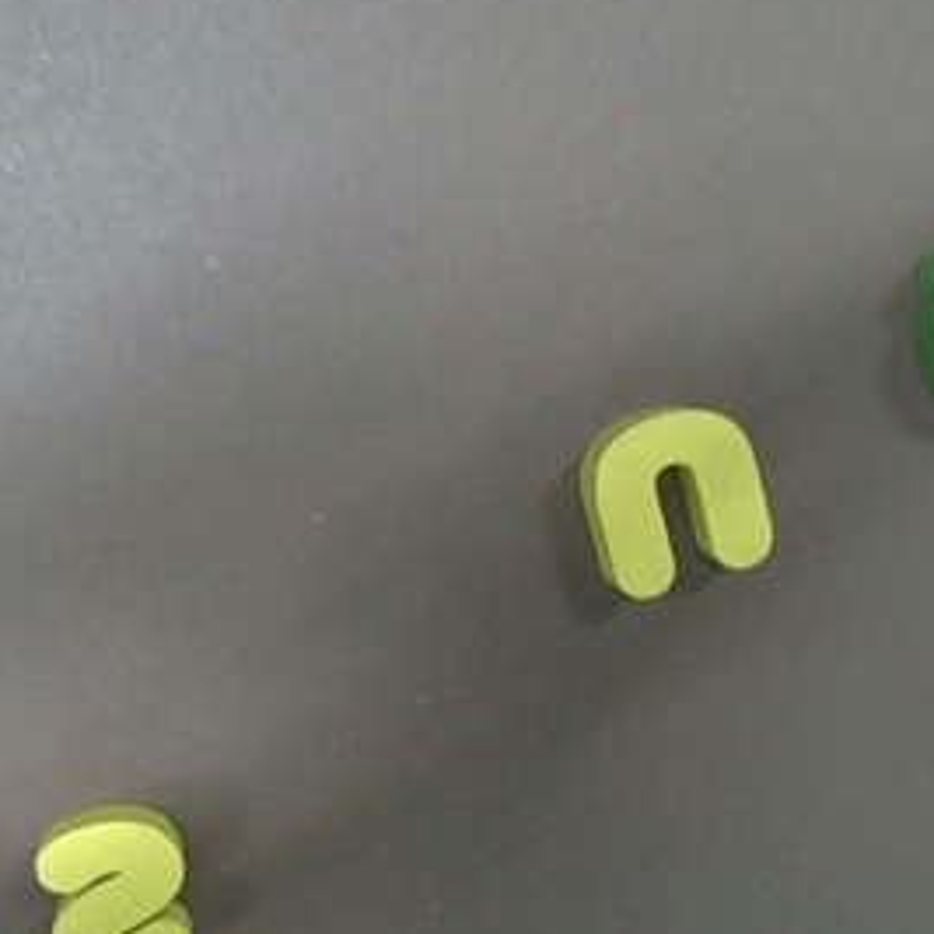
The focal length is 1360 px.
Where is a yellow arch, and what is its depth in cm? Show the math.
Location: (690, 442)
Edges: (588, 521), (760, 472)
Span in pixels = √((760 − 588)² + (521 − 472)²) = 179 px
Physical span ≈ 2.5 cm
Distance = focal length × physical span / span in pixels = 1360 × 2.5 / 179 = 19.0 cm
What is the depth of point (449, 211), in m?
0.185
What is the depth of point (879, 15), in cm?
18.7
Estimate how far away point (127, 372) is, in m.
0.184
